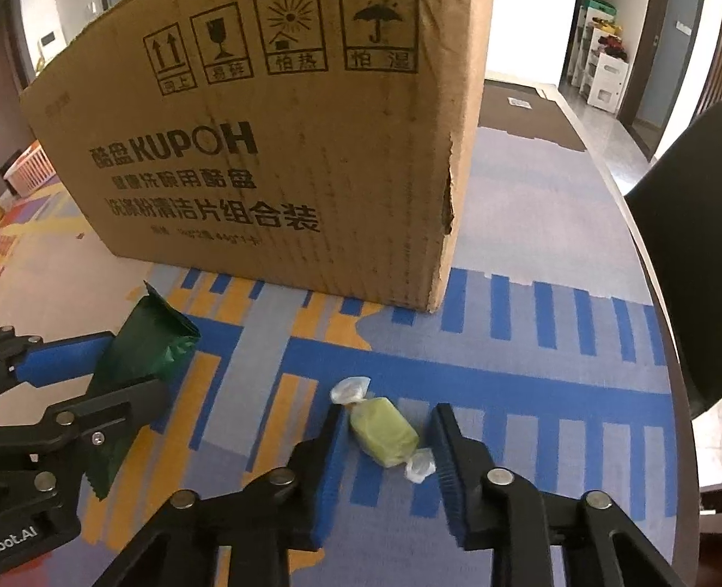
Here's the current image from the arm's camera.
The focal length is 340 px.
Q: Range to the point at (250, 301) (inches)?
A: Looks like 6.5in.
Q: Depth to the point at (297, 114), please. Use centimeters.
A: The depth is 8.2cm.
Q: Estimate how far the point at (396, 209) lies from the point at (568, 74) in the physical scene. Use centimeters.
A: It comes to 424.1cm.
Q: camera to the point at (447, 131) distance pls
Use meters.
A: Close to 0.075m.
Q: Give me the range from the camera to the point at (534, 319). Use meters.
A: 0.145m, roughly.
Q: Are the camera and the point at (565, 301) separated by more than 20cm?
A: No.
